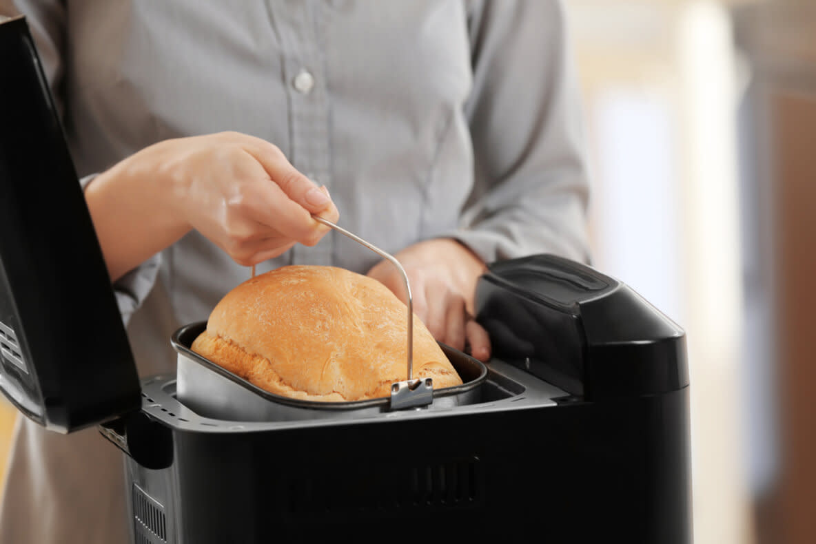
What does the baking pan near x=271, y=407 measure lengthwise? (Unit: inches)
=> Around 7.1 in, longest side.
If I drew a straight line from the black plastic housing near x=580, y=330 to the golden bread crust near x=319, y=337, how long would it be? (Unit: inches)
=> approx 6.2 in
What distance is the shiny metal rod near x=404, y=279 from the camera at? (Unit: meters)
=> 0.721 m from the camera.
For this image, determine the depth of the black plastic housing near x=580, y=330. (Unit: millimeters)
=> I'd say 728 mm.
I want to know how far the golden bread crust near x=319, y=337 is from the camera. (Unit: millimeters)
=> That's 724 mm.
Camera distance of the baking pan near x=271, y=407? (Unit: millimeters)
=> About 690 mm.
